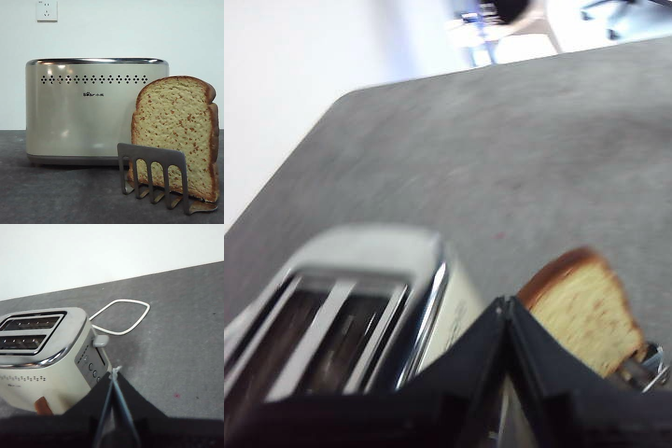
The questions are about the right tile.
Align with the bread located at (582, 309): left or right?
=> right
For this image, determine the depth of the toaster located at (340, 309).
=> 29.0cm
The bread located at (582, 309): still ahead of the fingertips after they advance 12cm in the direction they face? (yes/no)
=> yes
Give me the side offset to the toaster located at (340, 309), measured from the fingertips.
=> left 11.2cm
